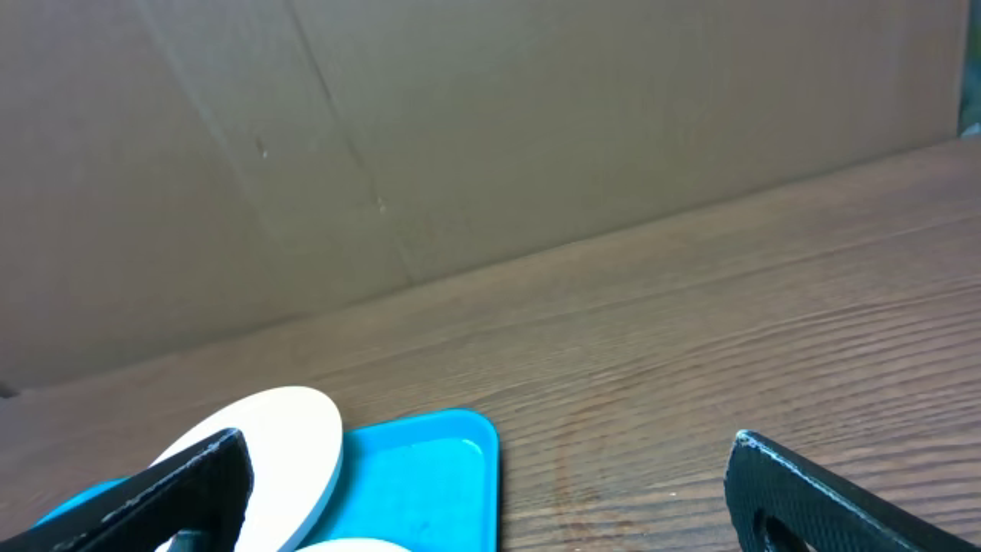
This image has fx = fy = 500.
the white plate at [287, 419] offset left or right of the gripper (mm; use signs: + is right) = -171
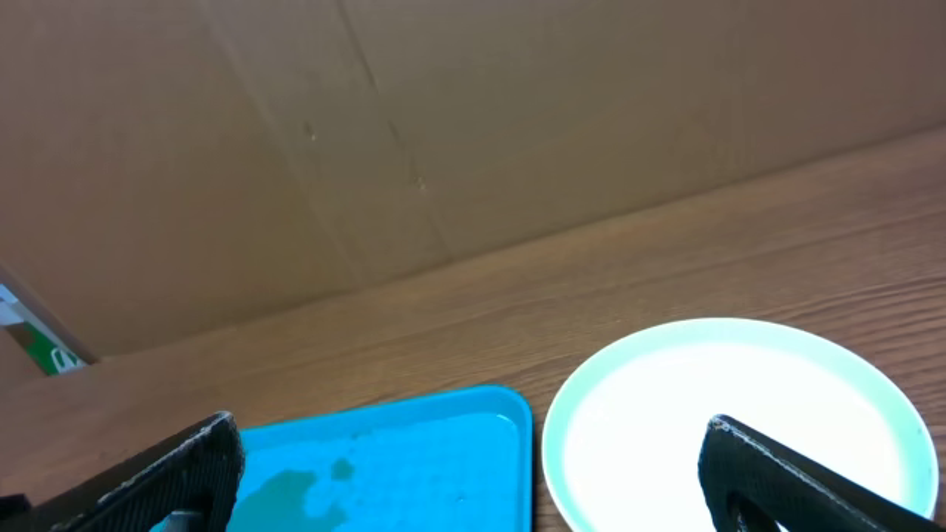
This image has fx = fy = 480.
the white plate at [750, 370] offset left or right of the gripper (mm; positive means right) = 181
